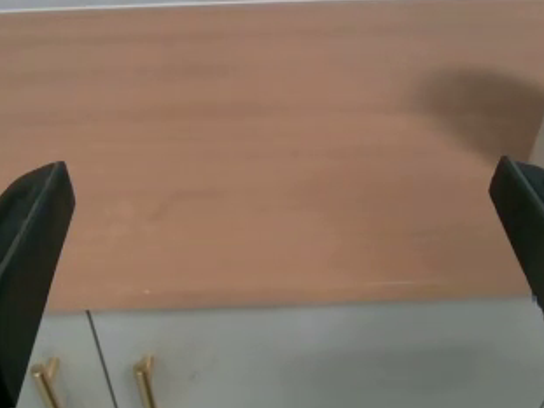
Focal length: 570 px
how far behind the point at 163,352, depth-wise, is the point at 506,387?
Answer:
Around 8.0 centimeters.
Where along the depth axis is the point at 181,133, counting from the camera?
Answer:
Around 55.5 centimeters.
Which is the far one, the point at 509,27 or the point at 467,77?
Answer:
The point at 509,27.
